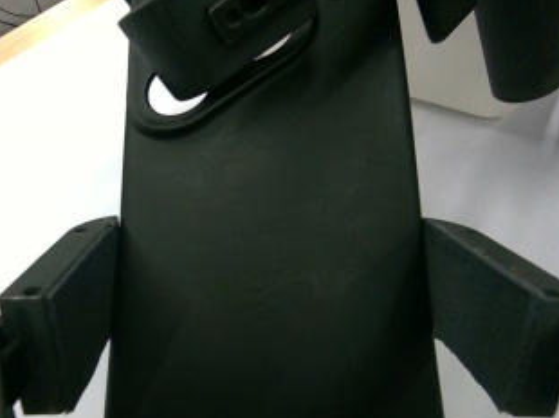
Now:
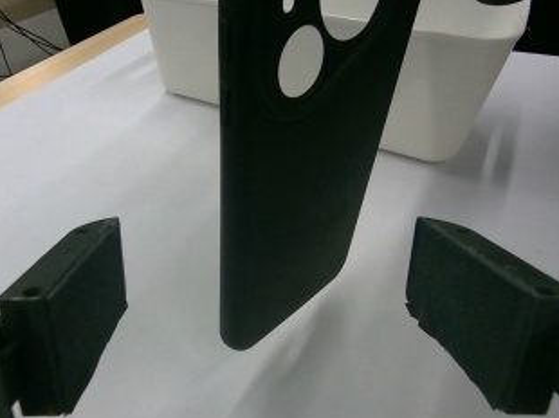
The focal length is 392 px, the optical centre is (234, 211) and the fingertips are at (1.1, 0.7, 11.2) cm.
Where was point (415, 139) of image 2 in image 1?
[466, 90]
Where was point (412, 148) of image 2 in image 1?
[462, 101]
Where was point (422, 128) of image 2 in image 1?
[476, 76]
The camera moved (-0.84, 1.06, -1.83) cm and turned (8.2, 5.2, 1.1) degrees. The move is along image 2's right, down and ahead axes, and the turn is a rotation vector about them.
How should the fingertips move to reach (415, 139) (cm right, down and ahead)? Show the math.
Match in image 1: (466, 90)
Lens distortion: small, but the parallax is too slight for a reliable depth
Estimated depth ≈ 28.2 cm
Right of the camera ≈ 13.2 cm
Down from the camera ≈ -5.2 cm
Offset = (right, down, depth) − fingertips = (13.2, -5.2, 28.2) − (1.1, 0.7, 11.2) = (12.1, -5.9, 17.0) cm
If I closed now, would that point be between the fingertips? no
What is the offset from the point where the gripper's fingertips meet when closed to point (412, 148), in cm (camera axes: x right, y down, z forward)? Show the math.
Match in image 1: (462, 101)
Lens distortion: small
Without the rotation = (462, 101) rotated by (-8.2, -5.2, -1.1) degrees = (410, 159)
Shift in y = 159 − 148 = 11 px
Pixels from centre = 159 − 211 = -52 px
Depth = (focal length × move down − pixels from centre × move ahead) / shift = (392 × 1.06 − (-52) × (-1.83)) / 11 = (415.52 − 95.16) / 11 = 320.36 / 11 = 29.1 cm
Right of the camera = (x − centre x) × depth / focal length = (412 − 234) × 29.1 / 392 = 13.2 cm
Down from the camera = (y − centre y) × depth / focal length = (148 − 211) × 29.1 / 392 = -4.7 cm
Offset = (right, down, depth) − fingertips = (13.2, -4.7, 29.1) − (1.1, 0.7, 11.2) = (12.1, -5.4, 17.9) cm
If I closed now, would that point be between the fingertips? no
